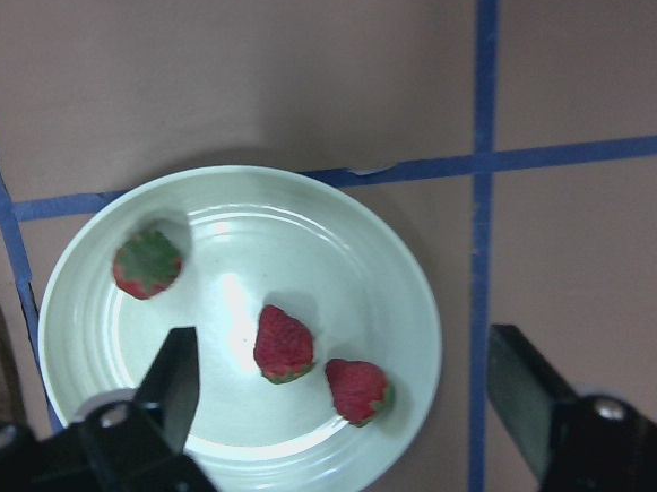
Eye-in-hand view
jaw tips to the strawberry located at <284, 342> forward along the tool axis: 0.103 meters
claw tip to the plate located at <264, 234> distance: 0.122 meters
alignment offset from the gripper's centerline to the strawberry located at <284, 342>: Left: 0.024 meters, down: 0.047 meters
